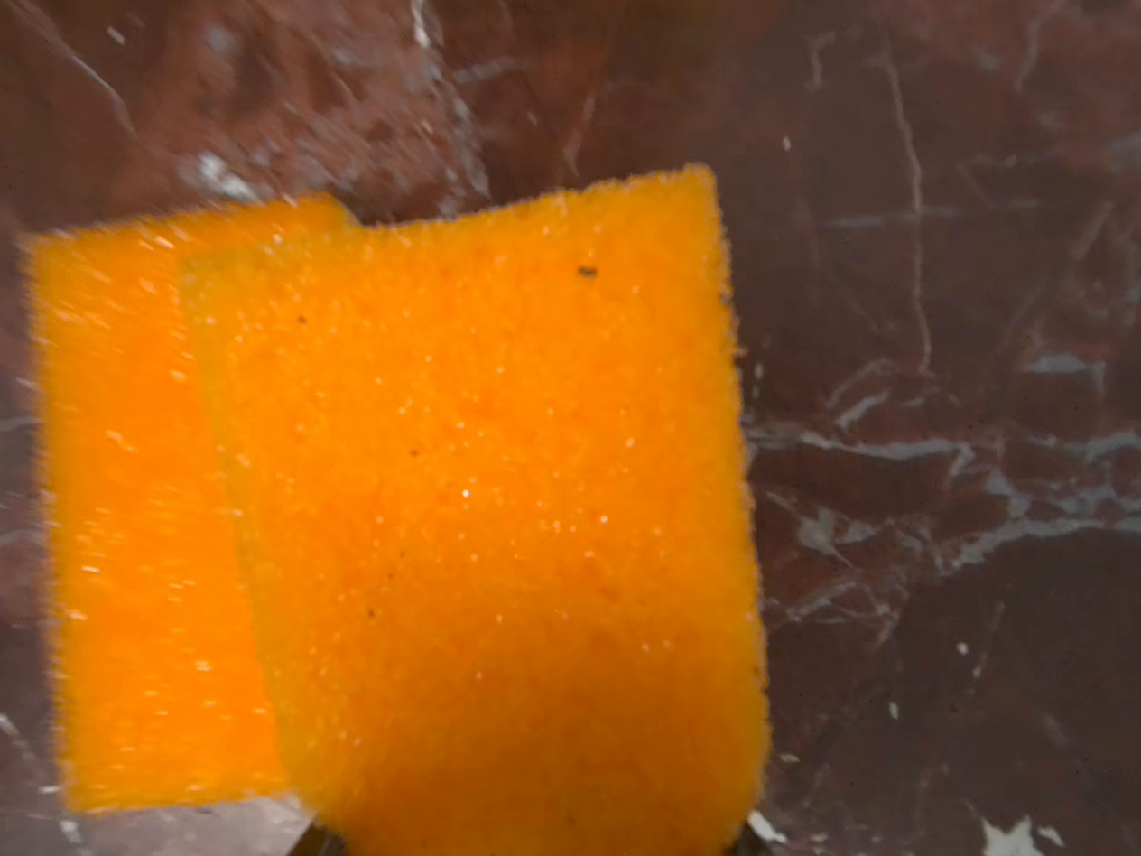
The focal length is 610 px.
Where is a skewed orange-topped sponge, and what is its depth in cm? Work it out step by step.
Pixel: (474, 395)
Edge pixels: (267, 665), (757, 576)
Size in pixels = sqrt((757 - 267)^2 + (665 - 576)^2) = 498 px
Actual size: about 6.6 cm
Depth = focal length * actual size / size in pixels = 610 * 6.6 / 498 = 8.1 cm
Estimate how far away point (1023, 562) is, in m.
0.127
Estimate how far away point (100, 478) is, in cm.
12.8
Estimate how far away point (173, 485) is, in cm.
12.6
